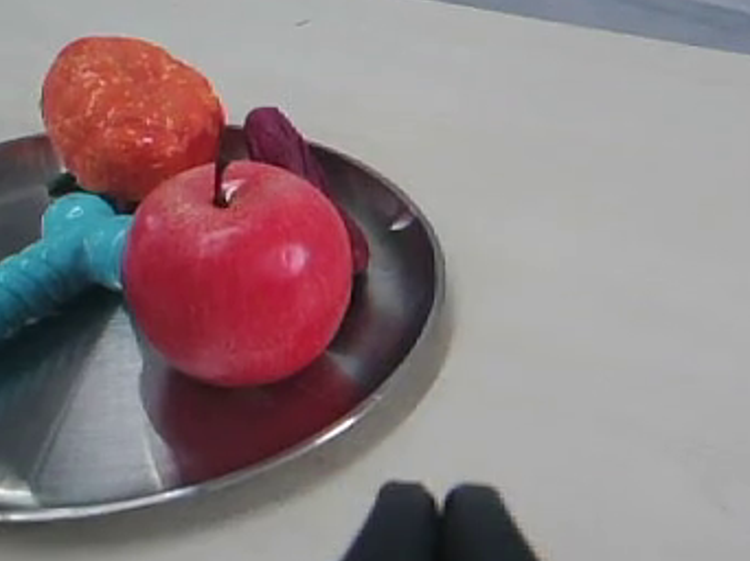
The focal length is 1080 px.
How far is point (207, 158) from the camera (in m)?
0.512
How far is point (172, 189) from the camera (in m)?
0.388
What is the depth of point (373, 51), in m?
0.658
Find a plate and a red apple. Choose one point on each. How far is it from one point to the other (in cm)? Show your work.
Plate: at (69, 424), depth: about 38.8 cm
Red apple: at (237, 259), depth: about 36.5 cm
Difference across the image: about 8.7 cm
Depth difference = 38.8 - 36.5 = 2.3 cm
Distance = sqrt(difference across the image^2 + depth difference^2) = sqrt(8.7^2 + 2.3^2) = 9.0 cm
